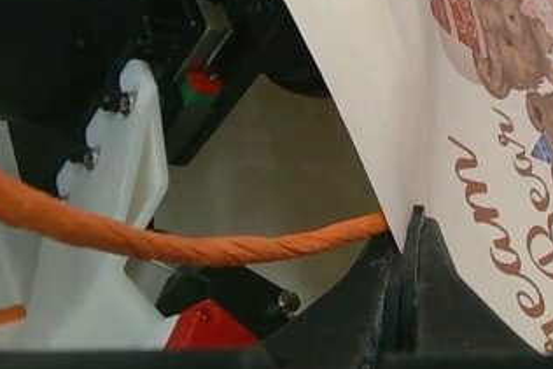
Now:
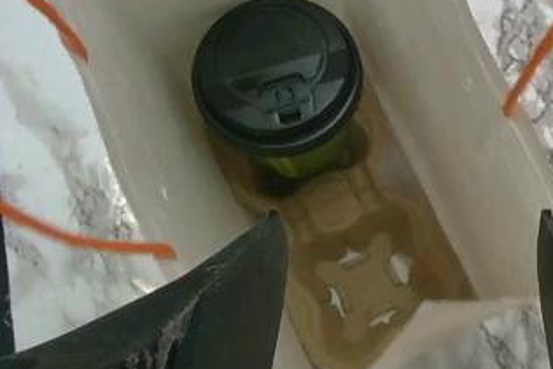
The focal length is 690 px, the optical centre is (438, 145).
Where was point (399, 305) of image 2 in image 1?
hidden
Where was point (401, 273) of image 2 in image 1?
hidden
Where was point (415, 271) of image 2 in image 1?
out of view
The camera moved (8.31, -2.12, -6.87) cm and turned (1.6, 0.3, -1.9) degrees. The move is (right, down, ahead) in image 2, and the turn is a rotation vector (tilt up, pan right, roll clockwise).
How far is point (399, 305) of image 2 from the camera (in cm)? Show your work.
In image 1: hidden, so can't triangulate
Estimated depth ≈ 46.1 cm
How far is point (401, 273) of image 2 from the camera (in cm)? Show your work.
In image 1: hidden, so can't triangulate
Estimated depth ≈ 46.7 cm
